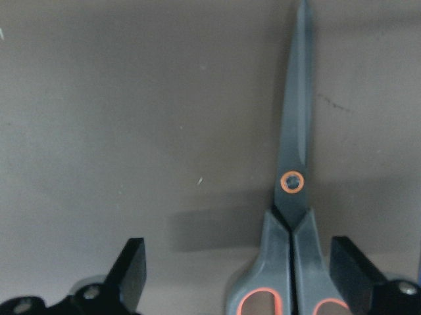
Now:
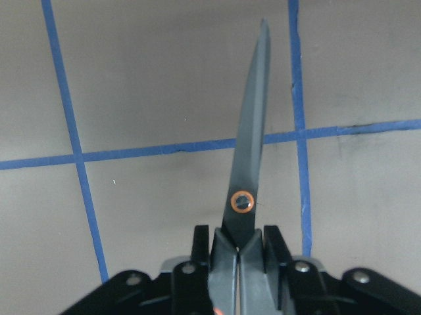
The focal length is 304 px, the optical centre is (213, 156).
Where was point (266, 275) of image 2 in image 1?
moved
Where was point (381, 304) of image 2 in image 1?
on the gripper
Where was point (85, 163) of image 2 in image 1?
out of view
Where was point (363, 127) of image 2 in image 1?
out of view
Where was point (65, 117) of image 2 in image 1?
out of view
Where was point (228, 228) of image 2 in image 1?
moved
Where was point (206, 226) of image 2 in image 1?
moved
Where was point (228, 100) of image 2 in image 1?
out of view
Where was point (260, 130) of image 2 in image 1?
moved
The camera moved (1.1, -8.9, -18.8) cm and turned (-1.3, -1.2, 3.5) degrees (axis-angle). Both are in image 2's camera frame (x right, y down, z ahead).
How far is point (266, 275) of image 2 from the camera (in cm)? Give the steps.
Same point in image 1: it moved, so can't triangulate
Estimated depth ≈ 13.8 cm
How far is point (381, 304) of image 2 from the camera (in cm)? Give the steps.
Same point in image 1: it moves with the camera, so can't triangulate
Estimated depth ≈ 9.4 cm
